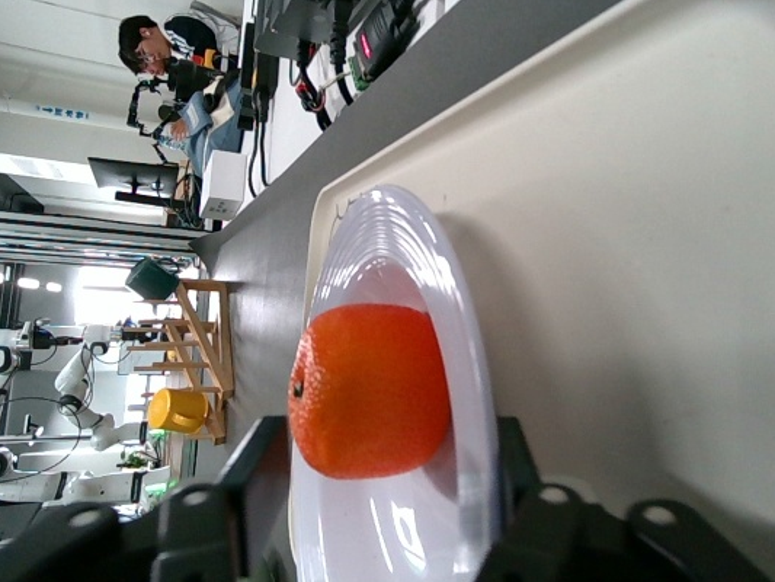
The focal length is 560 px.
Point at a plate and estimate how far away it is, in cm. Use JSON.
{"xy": [407, 534], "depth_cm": 24.5}
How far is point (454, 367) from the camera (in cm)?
15.9
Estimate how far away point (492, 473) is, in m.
0.137
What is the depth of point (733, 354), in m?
0.124
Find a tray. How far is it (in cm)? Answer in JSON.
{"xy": [631, 192], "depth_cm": 15.5}
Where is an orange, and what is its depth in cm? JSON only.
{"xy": [370, 411], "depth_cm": 19.9}
